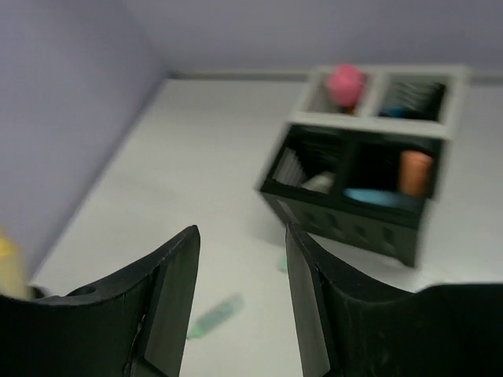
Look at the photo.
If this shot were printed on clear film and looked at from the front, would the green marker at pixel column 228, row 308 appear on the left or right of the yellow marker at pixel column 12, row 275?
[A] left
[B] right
[B] right
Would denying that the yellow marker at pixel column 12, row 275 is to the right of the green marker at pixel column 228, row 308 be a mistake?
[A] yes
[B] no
[B] no
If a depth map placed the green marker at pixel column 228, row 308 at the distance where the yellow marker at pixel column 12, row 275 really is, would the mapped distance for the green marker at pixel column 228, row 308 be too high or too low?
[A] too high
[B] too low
[B] too low
